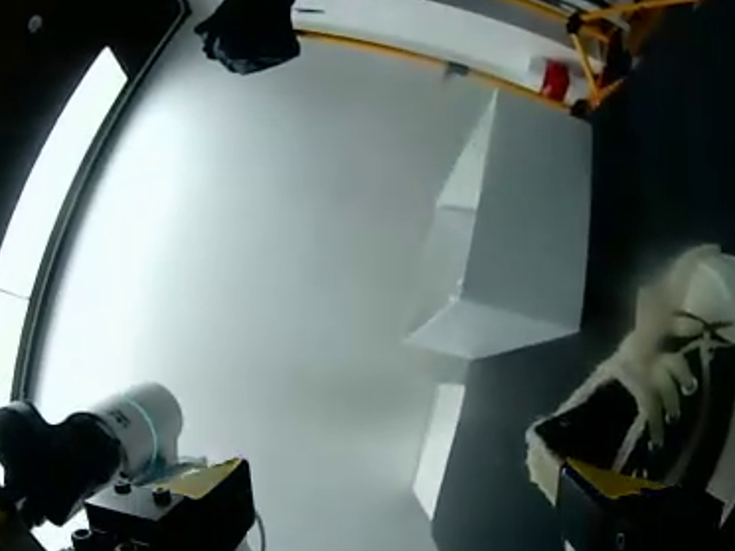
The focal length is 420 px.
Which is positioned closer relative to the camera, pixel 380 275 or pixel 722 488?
pixel 722 488

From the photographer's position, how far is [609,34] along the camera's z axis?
1.579 meters

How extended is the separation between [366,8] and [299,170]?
0.992 m

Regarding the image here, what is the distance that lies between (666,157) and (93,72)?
1.983m

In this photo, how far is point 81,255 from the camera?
1.626 meters

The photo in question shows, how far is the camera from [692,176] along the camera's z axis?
26.2cm

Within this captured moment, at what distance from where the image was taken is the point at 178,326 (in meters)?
1.582

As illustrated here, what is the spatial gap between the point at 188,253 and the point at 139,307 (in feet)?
1.028

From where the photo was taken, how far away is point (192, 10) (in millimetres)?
2016

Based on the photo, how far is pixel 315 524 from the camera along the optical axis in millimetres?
1424

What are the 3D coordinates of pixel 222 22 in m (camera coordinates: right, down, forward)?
(-0.541, -0.924, 1.250)

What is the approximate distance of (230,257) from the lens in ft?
5.469

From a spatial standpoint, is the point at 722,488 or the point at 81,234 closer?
the point at 722,488

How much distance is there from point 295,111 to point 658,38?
5.707ft

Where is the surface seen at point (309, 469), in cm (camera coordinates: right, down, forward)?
(-23.8, 73.7, 148.0)

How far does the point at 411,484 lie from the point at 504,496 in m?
1.178

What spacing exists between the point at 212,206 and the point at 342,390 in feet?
3.132

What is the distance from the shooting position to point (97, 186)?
1.710 meters

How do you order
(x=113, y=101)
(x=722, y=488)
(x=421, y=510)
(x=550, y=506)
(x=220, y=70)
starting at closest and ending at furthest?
(x=722, y=488) → (x=550, y=506) → (x=421, y=510) → (x=113, y=101) → (x=220, y=70)

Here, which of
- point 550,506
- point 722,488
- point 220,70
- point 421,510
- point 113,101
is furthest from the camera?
point 220,70

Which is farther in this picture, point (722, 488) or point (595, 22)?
point (595, 22)

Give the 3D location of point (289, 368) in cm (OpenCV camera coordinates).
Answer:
(-30.6, 35.3, 157.4)

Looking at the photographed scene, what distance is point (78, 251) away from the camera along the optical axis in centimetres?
162.9
